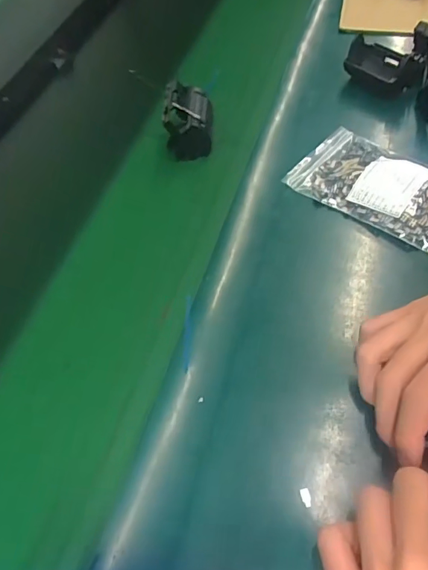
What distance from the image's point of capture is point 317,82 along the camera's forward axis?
48.2 cm

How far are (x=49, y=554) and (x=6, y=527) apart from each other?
35mm

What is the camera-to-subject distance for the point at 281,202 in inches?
15.70

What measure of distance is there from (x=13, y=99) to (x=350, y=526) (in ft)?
1.93

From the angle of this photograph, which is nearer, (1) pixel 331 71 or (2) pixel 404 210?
(2) pixel 404 210

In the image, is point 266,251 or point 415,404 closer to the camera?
point 415,404

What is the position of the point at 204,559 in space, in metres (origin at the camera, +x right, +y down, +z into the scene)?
(-0.005, 0.157, 0.240)

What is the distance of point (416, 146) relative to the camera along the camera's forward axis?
16.62 inches

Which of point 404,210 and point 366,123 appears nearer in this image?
point 404,210

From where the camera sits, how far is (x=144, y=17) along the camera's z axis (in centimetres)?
98.8

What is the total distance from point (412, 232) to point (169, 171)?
250 mm

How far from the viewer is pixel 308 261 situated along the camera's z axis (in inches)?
14.28

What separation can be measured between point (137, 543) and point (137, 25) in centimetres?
102.0

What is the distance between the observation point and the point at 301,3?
0.99 metres

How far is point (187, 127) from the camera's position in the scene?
43.6 cm

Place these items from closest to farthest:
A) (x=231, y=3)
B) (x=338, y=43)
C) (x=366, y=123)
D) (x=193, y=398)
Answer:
(x=193, y=398) < (x=366, y=123) < (x=338, y=43) < (x=231, y=3)

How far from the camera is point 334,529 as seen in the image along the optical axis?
21.6 cm

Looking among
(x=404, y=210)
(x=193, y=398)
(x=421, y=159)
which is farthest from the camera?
(x=421, y=159)

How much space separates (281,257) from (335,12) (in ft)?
1.28

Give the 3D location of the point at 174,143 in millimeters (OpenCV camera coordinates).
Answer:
(-35, -136, 446)

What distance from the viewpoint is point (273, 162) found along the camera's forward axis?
1.349ft

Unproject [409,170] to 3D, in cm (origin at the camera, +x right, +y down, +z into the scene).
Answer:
(17.5, -10.2, 37.9)

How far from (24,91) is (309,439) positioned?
54.2 cm
